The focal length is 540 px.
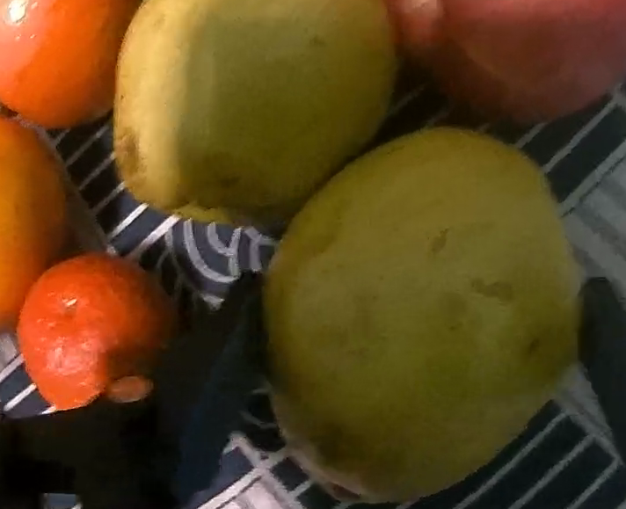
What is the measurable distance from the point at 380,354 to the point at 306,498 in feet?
0.237

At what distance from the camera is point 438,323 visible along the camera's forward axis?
3.38 inches

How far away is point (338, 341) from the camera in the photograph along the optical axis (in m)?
0.092

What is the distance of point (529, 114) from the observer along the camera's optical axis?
110 mm

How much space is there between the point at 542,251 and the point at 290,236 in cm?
4.8

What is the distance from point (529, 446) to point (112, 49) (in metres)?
0.151

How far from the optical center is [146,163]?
10.4 centimetres

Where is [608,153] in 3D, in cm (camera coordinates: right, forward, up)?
(8.1, 13.1, 2.6)

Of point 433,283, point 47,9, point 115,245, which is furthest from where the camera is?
point 115,245

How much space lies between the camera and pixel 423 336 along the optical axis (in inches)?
3.39

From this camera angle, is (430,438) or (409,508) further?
(409,508)

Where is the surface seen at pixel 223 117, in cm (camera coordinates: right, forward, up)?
(-1.7, 9.8, 2.5)

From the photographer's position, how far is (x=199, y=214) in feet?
0.376

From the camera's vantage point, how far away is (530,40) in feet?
0.296

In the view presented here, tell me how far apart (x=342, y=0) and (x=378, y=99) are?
23 millimetres

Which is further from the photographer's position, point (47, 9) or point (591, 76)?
point (47, 9)

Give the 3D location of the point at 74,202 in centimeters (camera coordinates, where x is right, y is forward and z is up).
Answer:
(-8.2, 17.3, 1.4)

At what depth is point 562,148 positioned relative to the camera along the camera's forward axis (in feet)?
0.444

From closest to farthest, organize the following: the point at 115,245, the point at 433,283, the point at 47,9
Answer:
the point at 433,283 < the point at 47,9 < the point at 115,245

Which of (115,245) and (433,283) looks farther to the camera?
(115,245)

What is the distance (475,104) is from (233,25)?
57 millimetres

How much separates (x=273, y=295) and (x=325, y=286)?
1.5 cm

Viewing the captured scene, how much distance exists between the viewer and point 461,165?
0.095 metres
